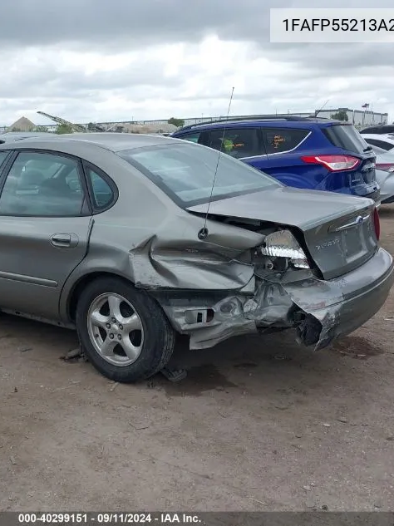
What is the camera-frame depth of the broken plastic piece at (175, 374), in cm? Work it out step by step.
Edges: (160, 372), (187, 375)
Physical size across the view ≈ 18.5 cm
Apparent size = sqrt((187 - 160)^2 + (375 - 372)^2) = 27 px
Focal length ≈ 630 px
Depth = focal length * physical size / apparent size = 630 * 18.5 / 27 = 431.7 cm
